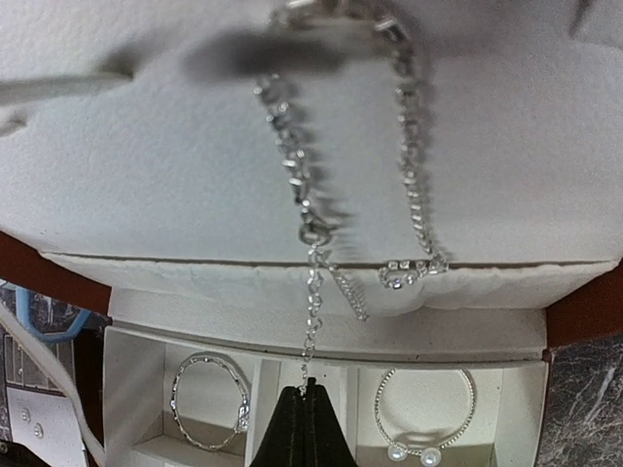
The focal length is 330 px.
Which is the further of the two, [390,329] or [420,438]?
[420,438]

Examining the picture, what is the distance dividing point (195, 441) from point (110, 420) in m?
0.06

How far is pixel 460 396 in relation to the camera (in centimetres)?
16.4

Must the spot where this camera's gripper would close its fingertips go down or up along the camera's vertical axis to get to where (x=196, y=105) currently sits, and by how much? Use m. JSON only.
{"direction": "up", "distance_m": 0.074}

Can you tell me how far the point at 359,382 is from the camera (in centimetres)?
18.1

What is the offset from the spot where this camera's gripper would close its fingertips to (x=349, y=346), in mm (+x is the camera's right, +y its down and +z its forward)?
(20, -5, 40)

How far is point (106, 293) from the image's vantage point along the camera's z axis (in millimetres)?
171

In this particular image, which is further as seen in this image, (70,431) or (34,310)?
(70,431)

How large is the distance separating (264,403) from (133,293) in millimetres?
101

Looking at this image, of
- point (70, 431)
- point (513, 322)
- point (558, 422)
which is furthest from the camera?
point (70, 431)

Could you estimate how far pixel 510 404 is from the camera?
138mm

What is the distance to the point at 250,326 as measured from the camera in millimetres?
150

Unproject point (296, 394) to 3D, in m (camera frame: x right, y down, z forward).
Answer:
(-0.002, 0.044, 0.085)

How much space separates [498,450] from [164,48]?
21.8cm

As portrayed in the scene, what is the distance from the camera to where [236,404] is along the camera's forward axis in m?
0.20

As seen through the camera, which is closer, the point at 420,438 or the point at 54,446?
the point at 420,438

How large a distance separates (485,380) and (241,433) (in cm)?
15.5

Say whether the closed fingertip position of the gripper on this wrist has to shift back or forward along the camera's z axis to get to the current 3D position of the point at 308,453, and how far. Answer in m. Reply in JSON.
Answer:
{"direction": "back", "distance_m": 0.030}

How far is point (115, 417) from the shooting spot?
0.17 m

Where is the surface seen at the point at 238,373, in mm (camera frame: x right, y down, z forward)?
(-41, 90, 202)

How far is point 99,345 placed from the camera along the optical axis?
0.804 feet

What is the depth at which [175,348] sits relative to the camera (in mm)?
219

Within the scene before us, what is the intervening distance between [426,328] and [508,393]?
0.261 ft

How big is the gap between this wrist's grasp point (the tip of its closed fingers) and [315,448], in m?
0.03

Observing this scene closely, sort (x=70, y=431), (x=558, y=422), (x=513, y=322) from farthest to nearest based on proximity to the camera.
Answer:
(x=70, y=431) → (x=558, y=422) → (x=513, y=322)

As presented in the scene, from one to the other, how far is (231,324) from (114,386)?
0.10m

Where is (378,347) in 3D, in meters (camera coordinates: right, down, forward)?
(0.032, 0.048, 0.132)
